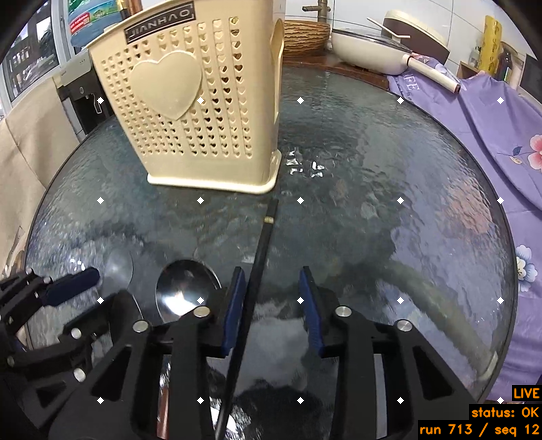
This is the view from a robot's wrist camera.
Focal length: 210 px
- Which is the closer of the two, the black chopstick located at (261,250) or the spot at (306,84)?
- The black chopstick located at (261,250) sits closer.
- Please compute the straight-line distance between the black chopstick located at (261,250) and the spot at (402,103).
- Estimated: 442 mm.
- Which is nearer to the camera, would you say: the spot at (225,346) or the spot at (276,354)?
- The closer one is the spot at (225,346).
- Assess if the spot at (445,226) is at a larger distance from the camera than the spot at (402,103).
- nope
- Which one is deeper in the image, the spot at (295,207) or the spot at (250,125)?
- Looks like the spot at (295,207).
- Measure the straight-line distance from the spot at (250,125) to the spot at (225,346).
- My estimate is 120 mm.
